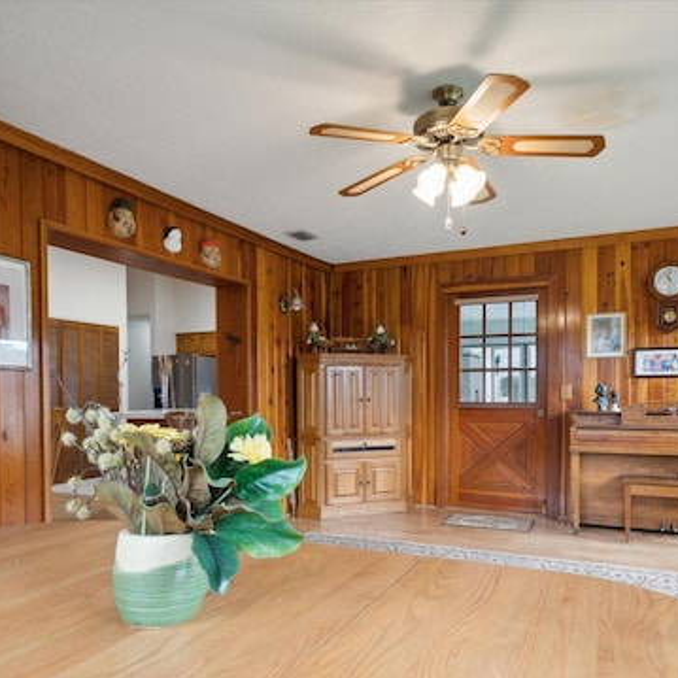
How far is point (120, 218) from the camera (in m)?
3.24
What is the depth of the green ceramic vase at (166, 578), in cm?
79.3
